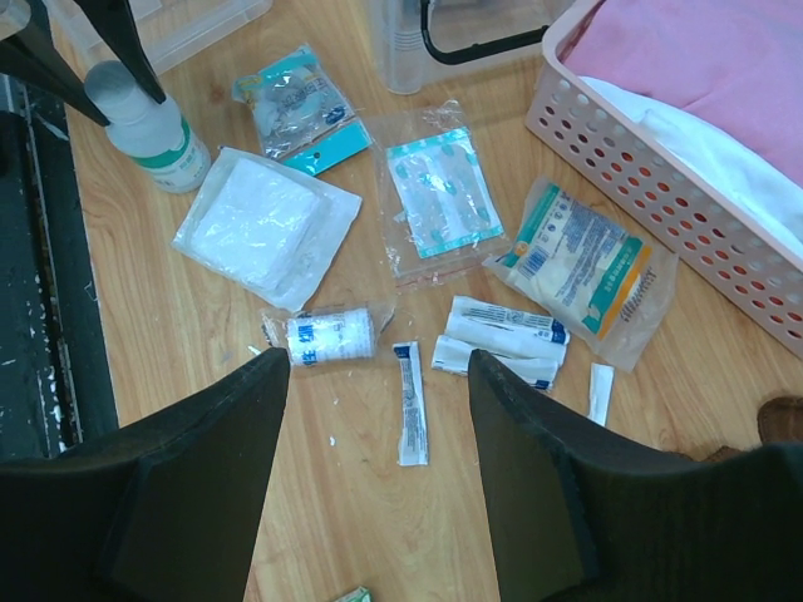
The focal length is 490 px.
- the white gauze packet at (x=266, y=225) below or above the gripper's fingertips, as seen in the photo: above
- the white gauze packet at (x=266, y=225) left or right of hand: left
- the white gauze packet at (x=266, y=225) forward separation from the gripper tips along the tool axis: 17.9cm
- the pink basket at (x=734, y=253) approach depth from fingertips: 13.7cm
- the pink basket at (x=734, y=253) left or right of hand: right
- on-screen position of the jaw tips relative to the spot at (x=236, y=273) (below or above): below
